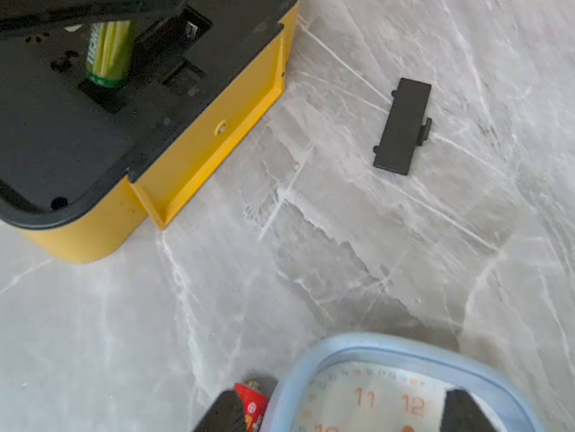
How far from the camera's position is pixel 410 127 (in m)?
0.213

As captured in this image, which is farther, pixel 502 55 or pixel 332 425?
pixel 502 55

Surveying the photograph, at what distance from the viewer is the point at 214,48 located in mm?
179

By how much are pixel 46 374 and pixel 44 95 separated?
3.58 inches

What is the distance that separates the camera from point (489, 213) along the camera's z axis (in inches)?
8.17

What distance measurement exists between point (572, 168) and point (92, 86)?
0.233 meters

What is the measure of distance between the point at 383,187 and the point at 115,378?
129mm

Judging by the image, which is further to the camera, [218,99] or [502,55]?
[502,55]

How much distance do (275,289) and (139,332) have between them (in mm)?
52

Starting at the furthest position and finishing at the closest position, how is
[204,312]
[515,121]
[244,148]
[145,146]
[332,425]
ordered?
[515,121] → [244,148] → [204,312] → [145,146] → [332,425]

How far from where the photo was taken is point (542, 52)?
24.7 centimetres

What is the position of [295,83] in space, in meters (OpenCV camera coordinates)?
(0.005, -0.064, 0.221)

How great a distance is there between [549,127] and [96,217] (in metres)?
0.227

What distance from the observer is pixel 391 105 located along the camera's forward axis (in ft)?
0.732

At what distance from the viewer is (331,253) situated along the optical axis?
7.64 inches

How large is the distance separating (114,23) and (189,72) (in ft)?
0.103

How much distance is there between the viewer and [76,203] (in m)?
0.149

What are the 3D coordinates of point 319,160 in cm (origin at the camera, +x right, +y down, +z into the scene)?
(1.6, -2.6, 20.8)

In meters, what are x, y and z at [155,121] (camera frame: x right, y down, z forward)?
(-0.047, -0.033, 0.165)

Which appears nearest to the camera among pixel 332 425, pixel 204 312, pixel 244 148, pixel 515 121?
pixel 332 425

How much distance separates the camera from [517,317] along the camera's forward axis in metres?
0.192

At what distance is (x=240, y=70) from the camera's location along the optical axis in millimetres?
175

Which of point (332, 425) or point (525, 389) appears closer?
point (332, 425)
